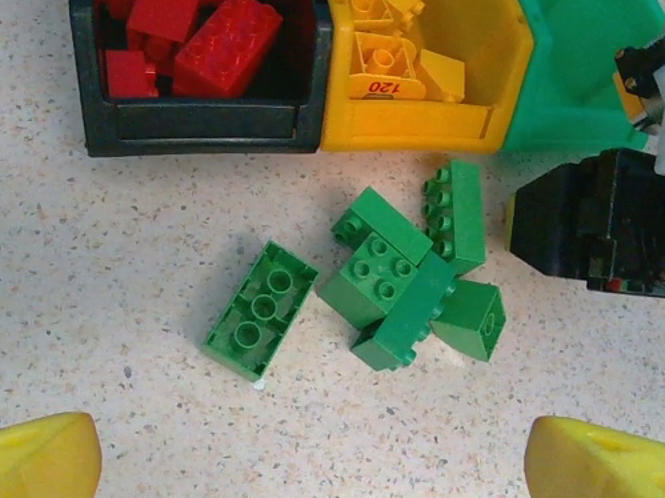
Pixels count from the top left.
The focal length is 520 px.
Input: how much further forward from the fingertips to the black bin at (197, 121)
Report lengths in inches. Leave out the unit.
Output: 8
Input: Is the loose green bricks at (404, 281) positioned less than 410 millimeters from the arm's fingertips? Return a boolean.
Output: true
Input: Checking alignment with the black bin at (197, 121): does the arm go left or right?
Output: left
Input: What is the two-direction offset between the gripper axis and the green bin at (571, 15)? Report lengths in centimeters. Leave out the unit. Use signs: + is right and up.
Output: [20, 6]
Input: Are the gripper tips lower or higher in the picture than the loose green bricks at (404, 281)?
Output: lower
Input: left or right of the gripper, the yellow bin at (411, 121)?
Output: right
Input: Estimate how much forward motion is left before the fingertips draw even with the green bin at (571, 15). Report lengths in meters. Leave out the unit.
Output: 0.38
